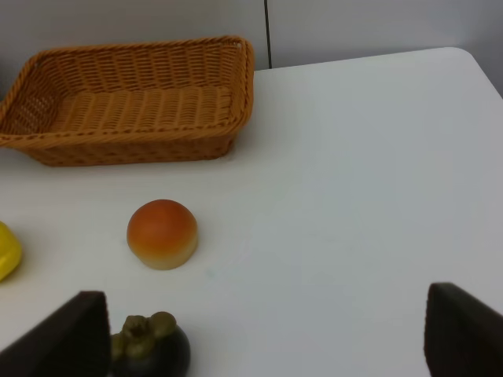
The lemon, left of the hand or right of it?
left
